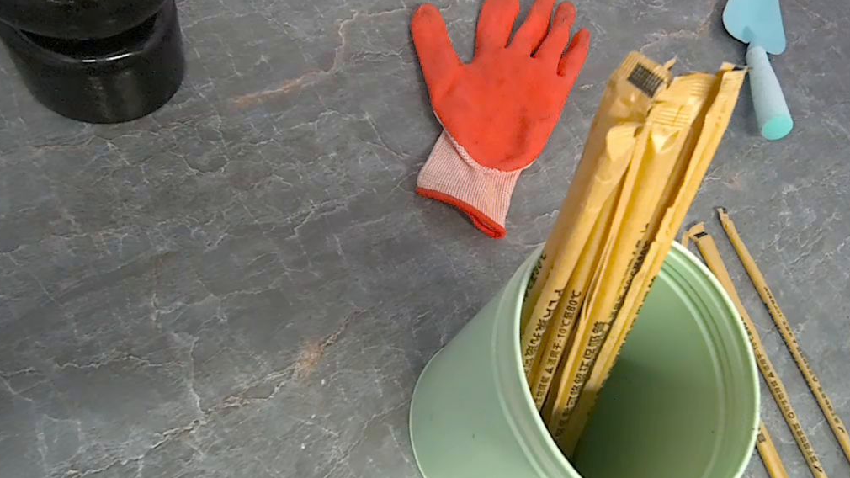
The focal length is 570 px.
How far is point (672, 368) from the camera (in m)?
0.231
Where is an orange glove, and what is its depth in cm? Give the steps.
Pixel: (498, 98)
Endpoints: (421, 65), (554, 126)
Span in the image = √((554 − 421)² + (126 − 65)²) = 146 px
True span ≈ 10.8 cm
Depth = focal length × true span / span in the image = 570 × 10.8 / 146 = 42.2 cm
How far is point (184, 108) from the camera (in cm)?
36.0
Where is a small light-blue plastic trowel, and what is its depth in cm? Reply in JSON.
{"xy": [751, 14], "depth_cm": 56.3}
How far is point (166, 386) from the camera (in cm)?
29.9
